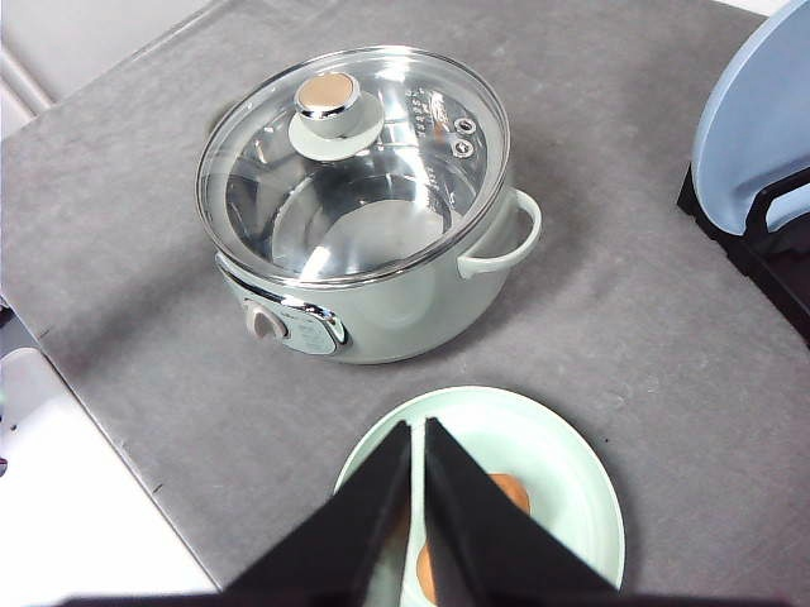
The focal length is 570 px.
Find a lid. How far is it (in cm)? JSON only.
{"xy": [395, 110], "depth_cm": 49.9}
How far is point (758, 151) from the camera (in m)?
0.454
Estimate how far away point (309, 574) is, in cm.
7.0
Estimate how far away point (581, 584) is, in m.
0.068
